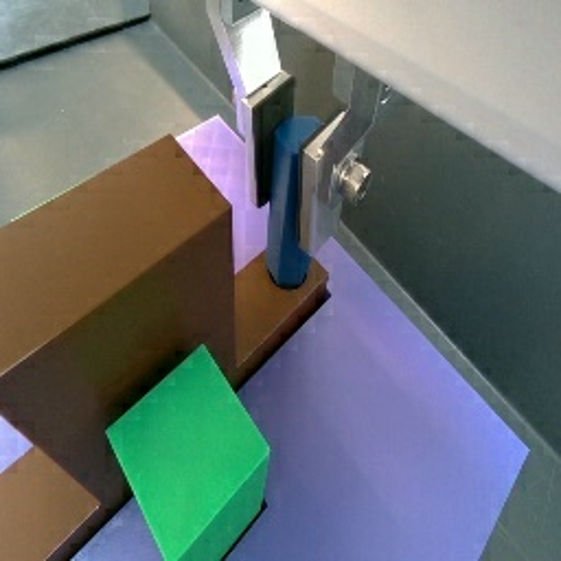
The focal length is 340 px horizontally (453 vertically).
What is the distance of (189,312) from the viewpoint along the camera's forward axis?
9.6cm

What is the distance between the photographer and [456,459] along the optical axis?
0.470 ft

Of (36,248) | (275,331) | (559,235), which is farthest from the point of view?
(559,235)

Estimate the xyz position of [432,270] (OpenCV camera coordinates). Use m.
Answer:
(0.109, -0.005, 0.235)

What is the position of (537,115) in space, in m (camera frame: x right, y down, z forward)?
(0.042, -0.020, 0.054)

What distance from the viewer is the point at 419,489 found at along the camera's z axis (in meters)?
0.136

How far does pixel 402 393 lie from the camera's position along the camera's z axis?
0.155m

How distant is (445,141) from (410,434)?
141 millimetres

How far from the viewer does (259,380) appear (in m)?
0.152

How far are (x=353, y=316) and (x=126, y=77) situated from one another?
30.8 centimetres

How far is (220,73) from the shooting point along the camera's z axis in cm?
33.9

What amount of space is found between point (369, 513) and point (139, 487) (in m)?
0.091

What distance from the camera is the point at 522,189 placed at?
0.621 feet

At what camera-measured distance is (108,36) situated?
380 millimetres

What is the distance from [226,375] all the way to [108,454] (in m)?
0.046

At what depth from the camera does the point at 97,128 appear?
1.002 ft

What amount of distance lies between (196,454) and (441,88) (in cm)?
8.1

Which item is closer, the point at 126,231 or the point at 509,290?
the point at 126,231

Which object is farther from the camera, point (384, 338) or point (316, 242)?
point (384, 338)

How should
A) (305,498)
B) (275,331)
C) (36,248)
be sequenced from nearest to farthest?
(36,248), (305,498), (275,331)

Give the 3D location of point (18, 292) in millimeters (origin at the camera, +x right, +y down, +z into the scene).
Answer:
(-54, 2, 71)

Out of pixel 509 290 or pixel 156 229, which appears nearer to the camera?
pixel 156 229

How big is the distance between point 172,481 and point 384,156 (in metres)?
0.216
